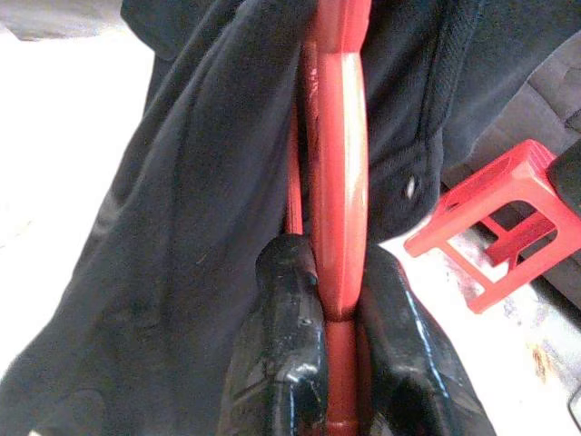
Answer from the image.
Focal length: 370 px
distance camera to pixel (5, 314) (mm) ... 668
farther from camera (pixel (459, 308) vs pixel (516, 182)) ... pixel (459, 308)
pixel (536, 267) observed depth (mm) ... 1013
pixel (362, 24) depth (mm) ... 61
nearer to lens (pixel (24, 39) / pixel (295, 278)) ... pixel (295, 278)
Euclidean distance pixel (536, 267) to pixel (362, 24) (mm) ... 1172
